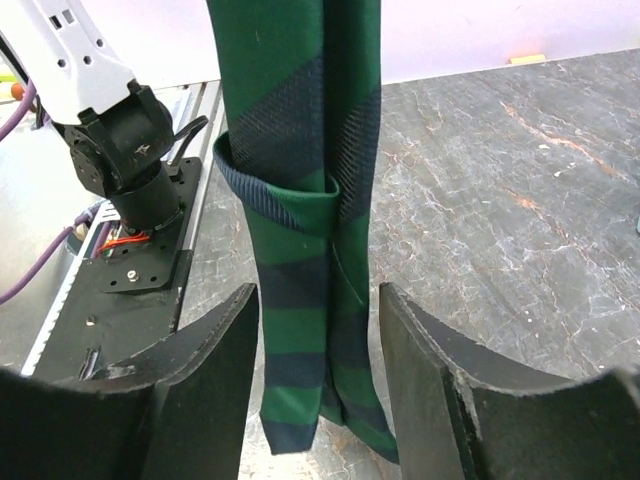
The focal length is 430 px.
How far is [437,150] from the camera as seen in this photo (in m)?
0.493

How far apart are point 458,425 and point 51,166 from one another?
2.163 ft

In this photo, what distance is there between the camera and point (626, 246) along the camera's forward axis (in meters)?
0.368

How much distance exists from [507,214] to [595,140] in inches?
6.17

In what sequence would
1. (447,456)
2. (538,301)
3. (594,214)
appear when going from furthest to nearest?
(594,214), (538,301), (447,456)

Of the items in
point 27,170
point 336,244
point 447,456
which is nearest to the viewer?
point 447,456

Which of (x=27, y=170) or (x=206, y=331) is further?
(x=27, y=170)

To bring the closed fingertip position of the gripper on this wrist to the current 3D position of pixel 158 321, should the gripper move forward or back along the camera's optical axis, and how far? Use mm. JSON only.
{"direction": "forward", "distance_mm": 232}

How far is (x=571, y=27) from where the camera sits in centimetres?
63.9

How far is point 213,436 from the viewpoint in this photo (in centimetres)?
8.4

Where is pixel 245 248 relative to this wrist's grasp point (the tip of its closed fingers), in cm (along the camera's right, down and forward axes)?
(-7.3, -0.9, 28.1)

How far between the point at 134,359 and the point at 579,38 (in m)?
0.789

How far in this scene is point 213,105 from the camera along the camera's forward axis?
63.4cm

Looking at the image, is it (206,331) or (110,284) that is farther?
(110,284)

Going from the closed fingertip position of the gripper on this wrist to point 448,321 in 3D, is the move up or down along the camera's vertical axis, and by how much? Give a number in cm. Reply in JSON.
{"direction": "down", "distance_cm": 4.8}

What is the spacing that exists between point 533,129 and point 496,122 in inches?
1.66

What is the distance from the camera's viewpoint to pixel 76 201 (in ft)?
1.711

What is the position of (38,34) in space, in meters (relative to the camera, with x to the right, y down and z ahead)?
(-0.194, -0.141, 0.297)

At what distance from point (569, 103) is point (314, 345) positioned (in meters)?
0.518

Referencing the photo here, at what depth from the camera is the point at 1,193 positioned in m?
0.555

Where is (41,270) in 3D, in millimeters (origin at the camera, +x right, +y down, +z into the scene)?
(-290, 32, 449)

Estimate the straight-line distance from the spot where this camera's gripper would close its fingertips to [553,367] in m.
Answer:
0.243

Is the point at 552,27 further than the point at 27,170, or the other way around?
the point at 552,27

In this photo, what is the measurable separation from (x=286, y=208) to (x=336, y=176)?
0.052 feet

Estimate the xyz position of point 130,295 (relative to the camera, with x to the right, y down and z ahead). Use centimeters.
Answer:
(-17.7, 5.2, 40.3)

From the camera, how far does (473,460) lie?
0.195ft

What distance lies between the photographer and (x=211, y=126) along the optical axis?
23.46 inches
